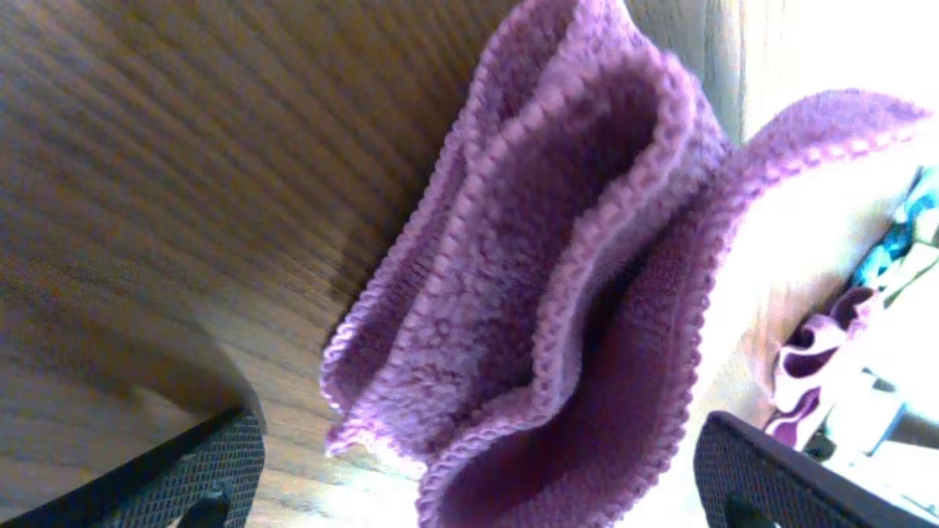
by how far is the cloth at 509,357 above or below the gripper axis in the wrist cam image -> 26 millimetres up
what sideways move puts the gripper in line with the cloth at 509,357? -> 7 millimetres to the right
